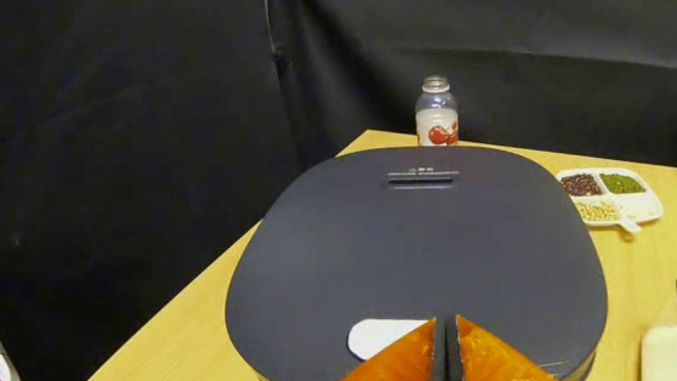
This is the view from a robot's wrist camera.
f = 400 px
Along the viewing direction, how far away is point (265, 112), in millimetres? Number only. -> 919
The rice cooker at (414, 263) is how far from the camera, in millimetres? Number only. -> 191
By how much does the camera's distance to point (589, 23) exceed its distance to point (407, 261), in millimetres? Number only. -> 326
